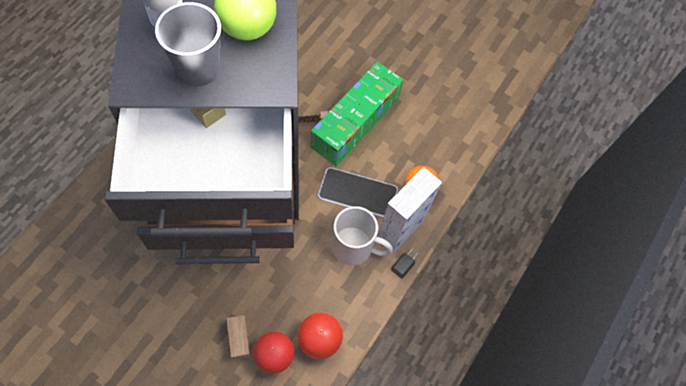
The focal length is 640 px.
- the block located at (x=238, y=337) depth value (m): 1.10
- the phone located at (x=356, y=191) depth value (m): 1.25
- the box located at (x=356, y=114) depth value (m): 1.24
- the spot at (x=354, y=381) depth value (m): 2.00
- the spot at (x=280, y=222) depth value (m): 1.04
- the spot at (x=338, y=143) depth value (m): 1.22
